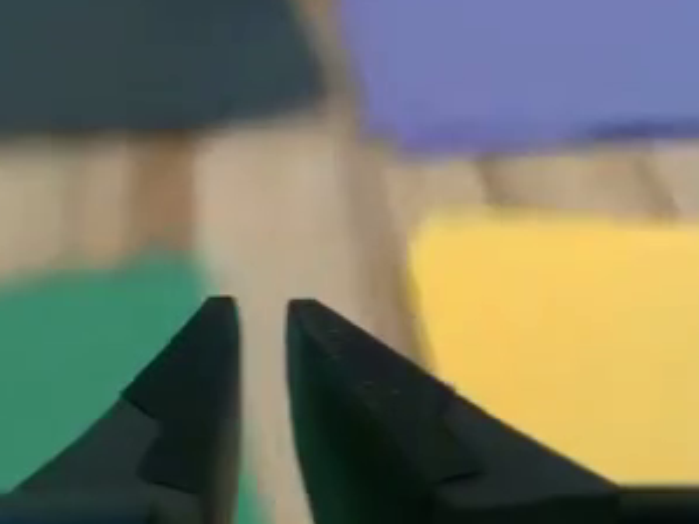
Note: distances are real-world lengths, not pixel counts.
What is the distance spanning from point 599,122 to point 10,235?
0.960ft

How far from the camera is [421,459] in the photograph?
0.220 ft

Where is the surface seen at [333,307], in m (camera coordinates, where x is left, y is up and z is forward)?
(0.008, -0.019, 0.325)

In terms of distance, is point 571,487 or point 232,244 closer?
point 571,487

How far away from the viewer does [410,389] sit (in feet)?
0.266

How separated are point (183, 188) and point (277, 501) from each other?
0.479ft

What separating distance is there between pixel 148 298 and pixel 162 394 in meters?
0.246

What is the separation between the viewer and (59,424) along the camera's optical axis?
0.277 m

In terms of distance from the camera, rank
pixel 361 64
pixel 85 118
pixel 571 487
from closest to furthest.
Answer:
pixel 571 487 < pixel 85 118 < pixel 361 64

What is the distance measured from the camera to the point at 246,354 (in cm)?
30.7

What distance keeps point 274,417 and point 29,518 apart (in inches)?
10.47

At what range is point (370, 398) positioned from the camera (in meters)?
0.078

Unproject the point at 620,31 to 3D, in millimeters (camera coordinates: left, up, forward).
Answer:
(-148, 129, 450)

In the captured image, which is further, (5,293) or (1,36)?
(1,36)

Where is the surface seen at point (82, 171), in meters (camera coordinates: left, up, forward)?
(0.125, 0.042, 0.341)

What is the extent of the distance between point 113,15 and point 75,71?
4.7 centimetres

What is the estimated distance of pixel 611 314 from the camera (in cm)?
34.5

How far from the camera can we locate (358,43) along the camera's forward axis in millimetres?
415

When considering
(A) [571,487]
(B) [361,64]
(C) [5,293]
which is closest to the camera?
(A) [571,487]

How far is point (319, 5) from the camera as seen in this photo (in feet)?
1.408

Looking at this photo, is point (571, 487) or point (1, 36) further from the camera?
point (1, 36)

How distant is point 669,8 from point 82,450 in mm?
482

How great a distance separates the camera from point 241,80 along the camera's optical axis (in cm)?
38.6
